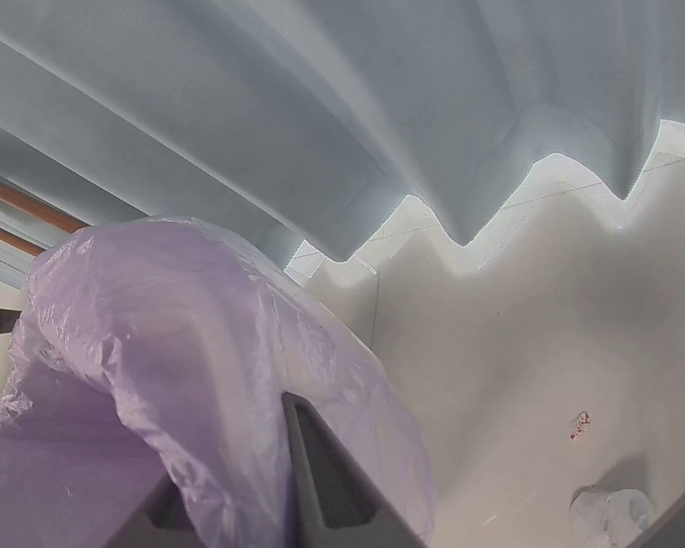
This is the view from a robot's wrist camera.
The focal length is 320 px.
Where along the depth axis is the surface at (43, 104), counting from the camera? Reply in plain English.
The surface at (43, 104) sits 26.9cm from the camera.
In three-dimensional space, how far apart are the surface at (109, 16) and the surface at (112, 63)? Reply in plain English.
The actual distance between the surface at (109, 16) and the surface at (112, 63) is close to 5.0cm.
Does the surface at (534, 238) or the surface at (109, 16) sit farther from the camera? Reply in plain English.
In this photo, of the surface at (534, 238) and the surface at (109, 16), the more distant one is the surface at (534, 238).
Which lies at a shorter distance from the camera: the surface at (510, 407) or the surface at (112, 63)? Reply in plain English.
The nearer to the camera, of the surface at (510, 407) and the surface at (112, 63), is the surface at (112, 63).
